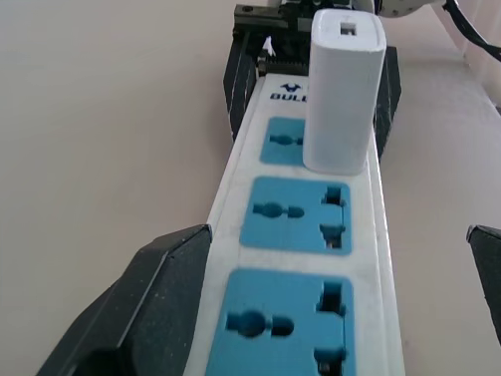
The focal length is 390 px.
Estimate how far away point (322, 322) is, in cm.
10.1
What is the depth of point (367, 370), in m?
0.093
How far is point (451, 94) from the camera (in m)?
0.279
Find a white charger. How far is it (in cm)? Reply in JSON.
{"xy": [347, 88], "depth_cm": 12.5}
